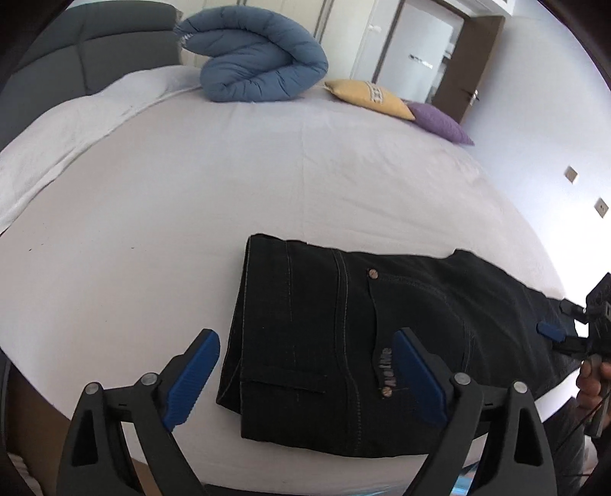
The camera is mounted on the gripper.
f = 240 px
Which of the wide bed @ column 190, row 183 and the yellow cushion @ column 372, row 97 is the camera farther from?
The yellow cushion.
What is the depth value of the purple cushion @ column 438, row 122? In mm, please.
912 millimeters.
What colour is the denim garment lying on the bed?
Black
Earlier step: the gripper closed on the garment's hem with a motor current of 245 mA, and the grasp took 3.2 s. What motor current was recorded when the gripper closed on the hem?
245 mA
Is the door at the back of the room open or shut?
Open
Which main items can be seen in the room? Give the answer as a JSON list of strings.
["bed", "headboard", "duvet", "cushions", "denim garment", "door", "wall sockets", "grippers"]
